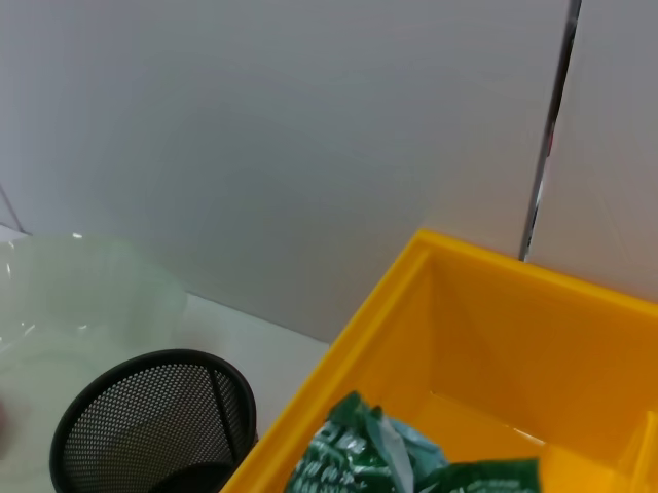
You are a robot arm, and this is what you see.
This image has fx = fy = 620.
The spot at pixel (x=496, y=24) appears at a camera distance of 0.235 meters.
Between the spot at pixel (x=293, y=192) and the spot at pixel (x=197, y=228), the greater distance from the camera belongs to the spot at pixel (x=197, y=228).
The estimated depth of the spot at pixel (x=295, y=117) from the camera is 0.306 meters.
